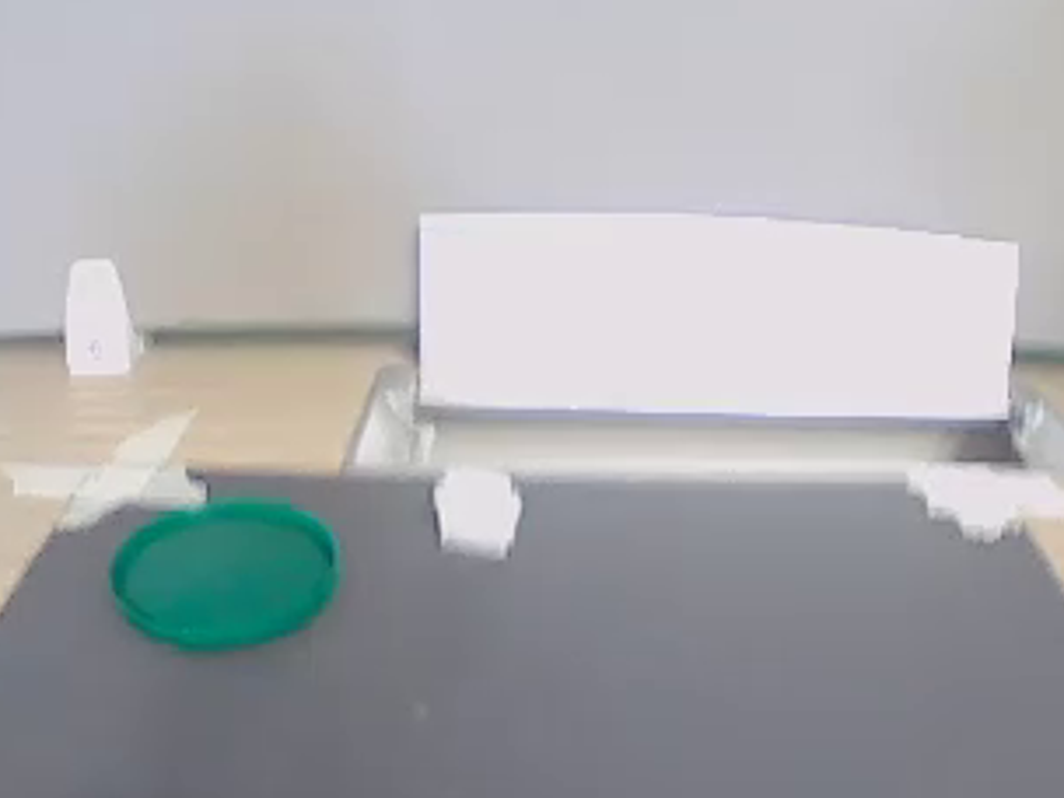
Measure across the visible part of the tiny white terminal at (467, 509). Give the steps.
True span: about 3.3 cm
Endpoints: (433, 503), (519, 520)
Span in pixels = sqrt((519 - 433)^2 + (520 - 503)^2) = 88 px
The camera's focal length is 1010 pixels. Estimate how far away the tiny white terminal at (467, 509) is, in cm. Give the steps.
Depth = focal length * true span / span in pixels = 1010 * 3.3 / 88 = 37.9 cm
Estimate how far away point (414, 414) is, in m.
0.48
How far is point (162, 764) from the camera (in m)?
0.24
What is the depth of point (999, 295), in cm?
47.9
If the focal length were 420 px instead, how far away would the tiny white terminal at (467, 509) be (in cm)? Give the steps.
Depth = focal length * true span / span in pixels = 420 * 3.3 / 88 = 15.8 cm
